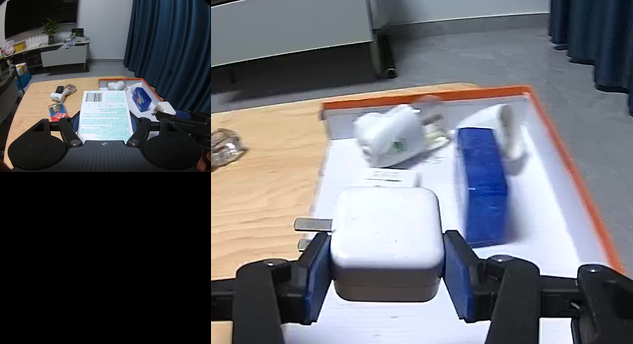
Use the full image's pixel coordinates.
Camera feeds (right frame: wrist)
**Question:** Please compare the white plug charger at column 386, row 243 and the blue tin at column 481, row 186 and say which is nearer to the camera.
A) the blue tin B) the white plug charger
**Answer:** B)

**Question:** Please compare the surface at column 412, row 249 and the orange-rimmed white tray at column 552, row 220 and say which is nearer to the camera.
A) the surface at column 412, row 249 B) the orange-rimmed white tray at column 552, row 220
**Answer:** A)

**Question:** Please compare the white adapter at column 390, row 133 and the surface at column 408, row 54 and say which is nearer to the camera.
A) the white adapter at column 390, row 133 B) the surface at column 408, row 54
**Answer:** A)

